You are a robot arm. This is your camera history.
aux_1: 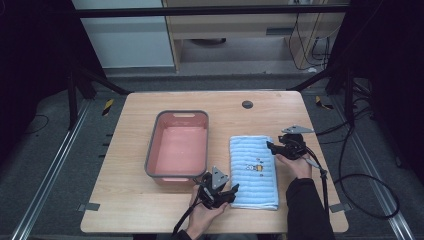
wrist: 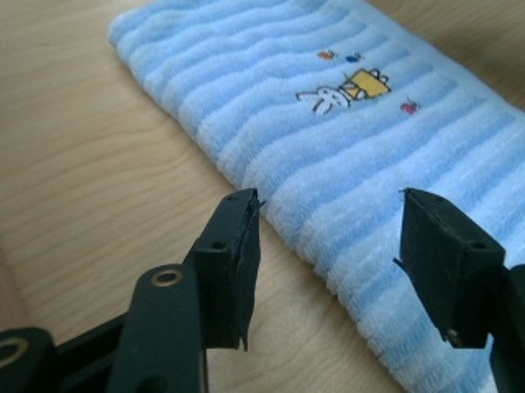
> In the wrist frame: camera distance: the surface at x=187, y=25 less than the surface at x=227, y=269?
No.
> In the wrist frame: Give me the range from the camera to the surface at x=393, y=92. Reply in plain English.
In camera coordinates, the surface at x=393, y=92 has a depth of 0.191m.
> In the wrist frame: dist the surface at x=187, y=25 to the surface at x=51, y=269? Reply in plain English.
Taking depth into account, the surface at x=187, y=25 and the surface at x=51, y=269 are 0.155m apart.
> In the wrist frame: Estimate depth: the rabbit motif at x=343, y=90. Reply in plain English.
The depth at the rabbit motif at x=343, y=90 is 0.190m.
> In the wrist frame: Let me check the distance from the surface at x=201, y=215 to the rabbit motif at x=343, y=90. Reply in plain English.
The segment joining the surface at x=201, y=215 and the rabbit motif at x=343, y=90 has a length of 0.102m.
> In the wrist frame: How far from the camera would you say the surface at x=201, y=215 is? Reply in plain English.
The camera sees the surface at x=201, y=215 at a depth of 0.160m.
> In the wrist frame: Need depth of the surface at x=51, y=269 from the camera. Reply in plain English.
From the lens, the surface at x=51, y=269 is about 0.146m away.
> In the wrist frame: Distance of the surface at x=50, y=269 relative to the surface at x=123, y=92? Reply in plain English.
The straight-line distance between the surface at x=123, y=92 and the surface at x=50, y=269 is 0.108m.
